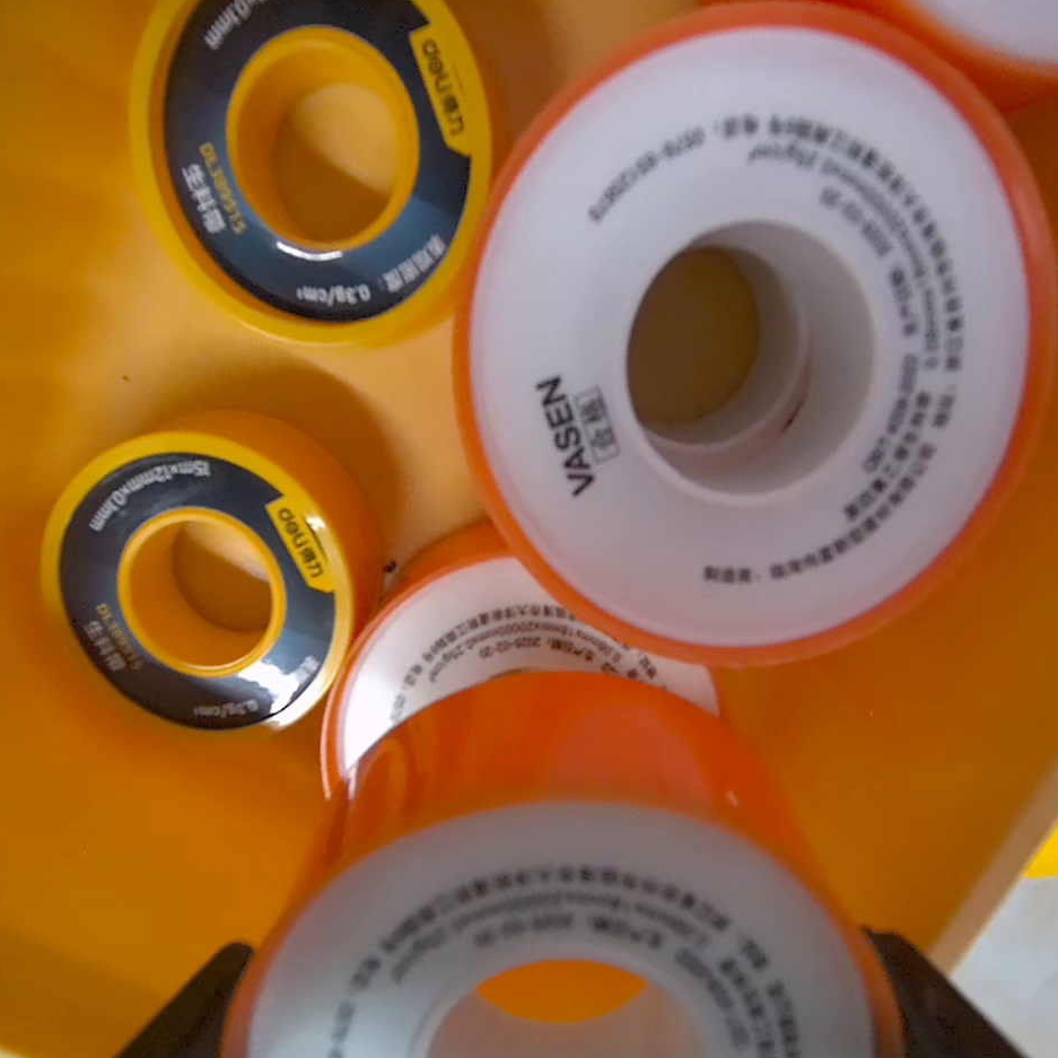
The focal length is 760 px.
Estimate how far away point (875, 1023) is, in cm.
8.0
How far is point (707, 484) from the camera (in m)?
0.099
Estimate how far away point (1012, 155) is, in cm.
8.8
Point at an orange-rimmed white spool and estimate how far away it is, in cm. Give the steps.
Location: (566, 820)
Edge pixels: (254, 962), (877, 962)
Apparent size = 877 - 254 = 623 px
Real size: about 6.5 cm
Distance = focal length * real size / apparent size = 760 * 6.5 / 623 = 7.9 cm
